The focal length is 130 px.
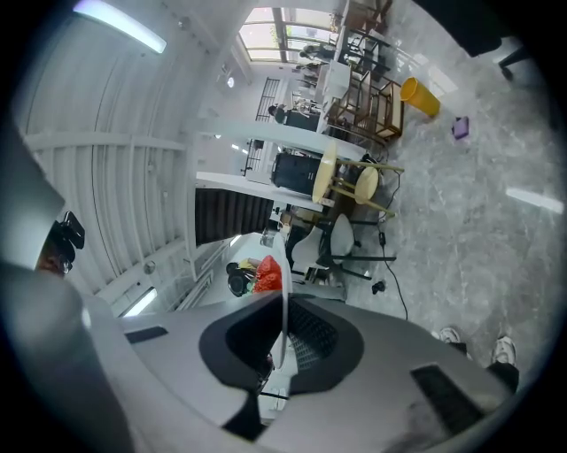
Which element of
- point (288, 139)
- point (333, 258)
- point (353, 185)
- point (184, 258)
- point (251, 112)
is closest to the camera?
point (333, 258)

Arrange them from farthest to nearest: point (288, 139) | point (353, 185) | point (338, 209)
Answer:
point (338, 209), point (288, 139), point (353, 185)

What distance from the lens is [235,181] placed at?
2.44 meters

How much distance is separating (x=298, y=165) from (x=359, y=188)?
3.383 feet

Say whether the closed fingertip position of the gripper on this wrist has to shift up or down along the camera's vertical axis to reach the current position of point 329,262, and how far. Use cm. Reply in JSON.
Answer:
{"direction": "down", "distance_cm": 24.4}

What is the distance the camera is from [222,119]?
147.1 cm

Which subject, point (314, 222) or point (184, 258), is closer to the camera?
point (314, 222)

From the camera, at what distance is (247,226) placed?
365.6 centimetres

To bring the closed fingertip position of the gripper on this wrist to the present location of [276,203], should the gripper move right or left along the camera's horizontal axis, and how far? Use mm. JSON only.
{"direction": "left", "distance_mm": 147}

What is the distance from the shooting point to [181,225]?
2106 mm

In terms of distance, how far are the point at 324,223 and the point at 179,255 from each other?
275.8 centimetres

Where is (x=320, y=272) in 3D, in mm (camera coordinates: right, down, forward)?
(612, 836, 2189)

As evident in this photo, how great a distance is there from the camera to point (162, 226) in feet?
5.67

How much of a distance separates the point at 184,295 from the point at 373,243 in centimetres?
386.1

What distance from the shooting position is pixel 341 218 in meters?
1.15

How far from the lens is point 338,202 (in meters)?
1.75

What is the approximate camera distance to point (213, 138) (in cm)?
548.1

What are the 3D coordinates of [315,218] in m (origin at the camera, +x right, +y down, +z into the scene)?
(0.471, -0.094, 1.992)

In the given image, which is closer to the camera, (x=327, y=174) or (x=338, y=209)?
(x=327, y=174)

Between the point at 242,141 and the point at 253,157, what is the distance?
1.11m

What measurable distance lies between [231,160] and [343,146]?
6.48m

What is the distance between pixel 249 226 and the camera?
3704 millimetres

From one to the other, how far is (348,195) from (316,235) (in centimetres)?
51.8

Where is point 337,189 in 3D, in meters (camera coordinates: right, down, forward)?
(0.451, -0.292, 1.072)

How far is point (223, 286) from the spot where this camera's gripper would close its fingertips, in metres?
4.06

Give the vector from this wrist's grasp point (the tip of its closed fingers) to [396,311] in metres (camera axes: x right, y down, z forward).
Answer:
(0.807, 0.575, 0.584)

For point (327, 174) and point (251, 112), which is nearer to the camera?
point (327, 174)
